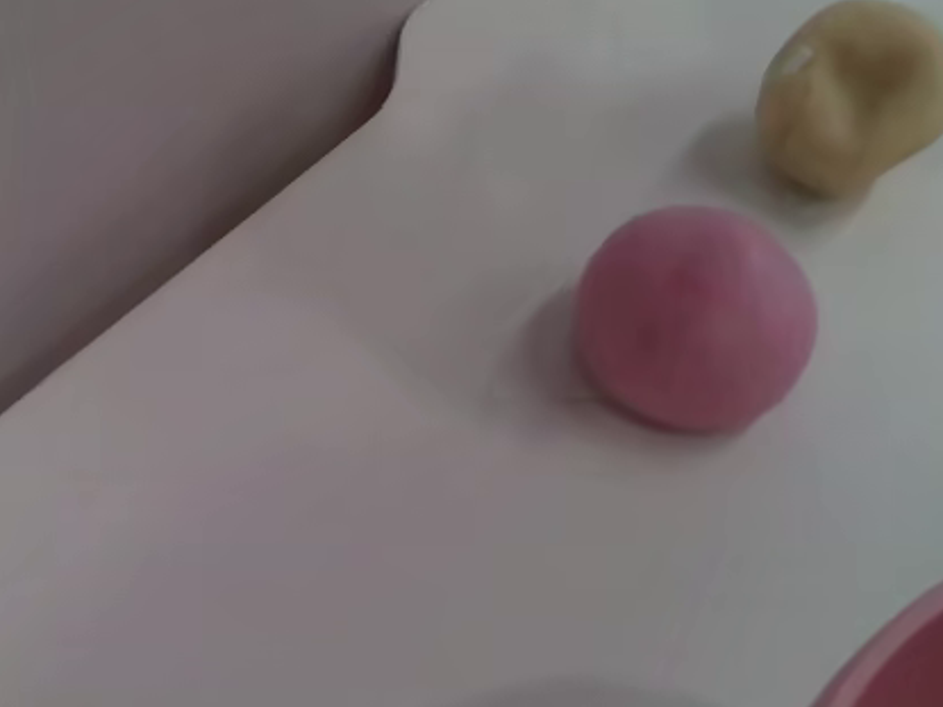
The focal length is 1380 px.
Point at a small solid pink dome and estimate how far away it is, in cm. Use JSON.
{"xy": [698, 310], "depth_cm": 36.5}
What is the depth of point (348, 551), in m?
0.355
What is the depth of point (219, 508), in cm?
36.1
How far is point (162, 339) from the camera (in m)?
0.396
